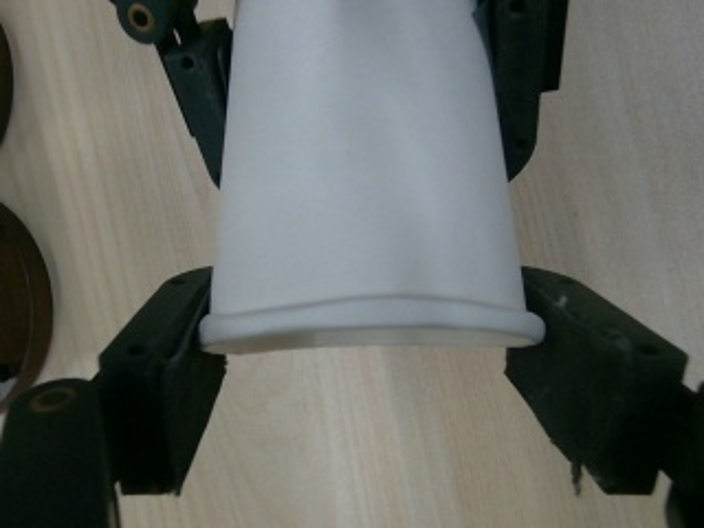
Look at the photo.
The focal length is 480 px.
Camera distance of the holder at (9, 273) in centimeters? 18.5cm
Which is at less depth: pixel (540, 284) or pixel (621, 144)? pixel (540, 284)
From where this photo was taken, how far away is pixel (31, 337) in centimeters? 18.5cm
Taking depth into account, what's the distance between pixel (31, 337) and the holder at (9, 273) in centimeters? 2.7cm
Measure pixel (621, 144) to pixel (586, 240), straight line. [centimeters] 3.2cm
Please tell me the depth of pixel (487, 403) as seen from the camera. [centimeters] 16.4cm
How far is pixel (181, 177) from me, looking through this camera in centimeters? 18.2cm
Give me the range from the camera to pixel (586, 240). [centimeters] 15.8cm
